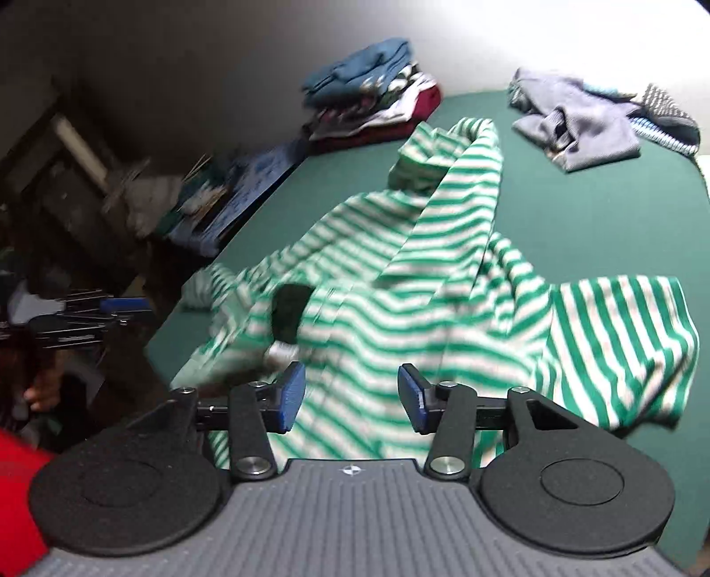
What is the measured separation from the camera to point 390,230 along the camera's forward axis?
39.1 cm

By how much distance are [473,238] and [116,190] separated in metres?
1.480

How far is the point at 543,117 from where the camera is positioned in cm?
39.4

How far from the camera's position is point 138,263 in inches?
50.96

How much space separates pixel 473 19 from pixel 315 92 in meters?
0.363

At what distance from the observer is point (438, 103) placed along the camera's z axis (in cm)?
60.9

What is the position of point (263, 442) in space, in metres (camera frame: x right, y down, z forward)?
(-0.019, 0.034, 0.066)

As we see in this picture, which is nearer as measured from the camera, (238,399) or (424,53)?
(238,399)

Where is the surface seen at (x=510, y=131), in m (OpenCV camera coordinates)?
(0.250, -0.247, 0.430)

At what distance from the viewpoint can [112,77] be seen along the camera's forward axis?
45.24 inches

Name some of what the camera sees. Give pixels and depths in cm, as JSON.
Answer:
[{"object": "table", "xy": [577, 213], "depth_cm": 28.0}]

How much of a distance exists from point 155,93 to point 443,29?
1.300 metres

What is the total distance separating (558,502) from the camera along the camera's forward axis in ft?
0.132

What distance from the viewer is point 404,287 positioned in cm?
31.0

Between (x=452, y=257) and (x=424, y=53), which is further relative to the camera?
(x=424, y=53)

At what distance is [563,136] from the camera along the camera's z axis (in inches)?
13.10

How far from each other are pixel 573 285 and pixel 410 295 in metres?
0.148
